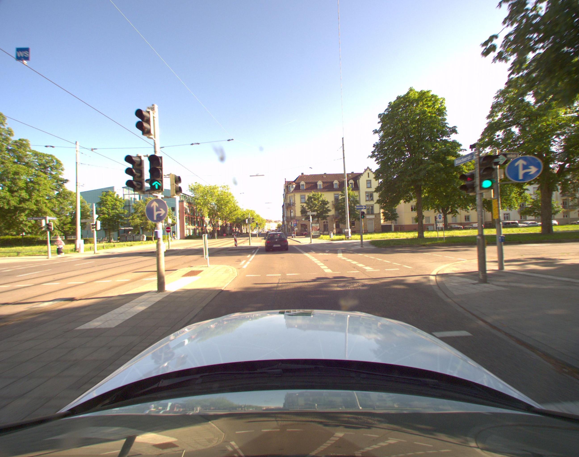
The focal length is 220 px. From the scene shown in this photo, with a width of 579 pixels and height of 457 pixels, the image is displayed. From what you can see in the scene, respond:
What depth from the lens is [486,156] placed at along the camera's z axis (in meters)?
5.19

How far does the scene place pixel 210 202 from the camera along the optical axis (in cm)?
6092

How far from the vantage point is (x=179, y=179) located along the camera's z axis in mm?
5574

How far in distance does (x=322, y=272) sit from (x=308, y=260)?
3.07 m

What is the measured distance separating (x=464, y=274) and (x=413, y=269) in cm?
140

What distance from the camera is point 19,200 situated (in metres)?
18.0

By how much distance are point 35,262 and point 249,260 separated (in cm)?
1785

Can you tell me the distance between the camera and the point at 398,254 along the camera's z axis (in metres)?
11.5

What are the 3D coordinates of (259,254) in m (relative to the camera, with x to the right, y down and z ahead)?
(-2.28, 1.77, 14.28)

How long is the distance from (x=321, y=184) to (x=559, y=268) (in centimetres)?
5275

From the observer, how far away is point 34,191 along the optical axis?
18943 mm

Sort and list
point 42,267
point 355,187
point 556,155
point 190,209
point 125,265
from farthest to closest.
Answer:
point 190,209 → point 355,187 → point 556,155 → point 42,267 → point 125,265

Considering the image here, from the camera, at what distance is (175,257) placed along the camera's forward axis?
13.8 meters

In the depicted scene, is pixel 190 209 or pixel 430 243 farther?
pixel 190 209

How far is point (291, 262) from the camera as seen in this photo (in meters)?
10.1

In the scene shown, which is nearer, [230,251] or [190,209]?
[230,251]

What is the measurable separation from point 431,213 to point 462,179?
61152 millimetres

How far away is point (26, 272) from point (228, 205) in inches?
2201

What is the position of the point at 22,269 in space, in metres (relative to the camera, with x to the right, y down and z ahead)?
(-15.10, 2.31, 12.08)

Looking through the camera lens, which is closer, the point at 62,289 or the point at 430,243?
the point at 62,289

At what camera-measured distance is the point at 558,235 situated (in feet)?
57.4

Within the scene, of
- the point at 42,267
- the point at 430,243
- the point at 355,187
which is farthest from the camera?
the point at 355,187

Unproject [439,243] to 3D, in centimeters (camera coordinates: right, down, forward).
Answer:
(1098, 123, 1626)
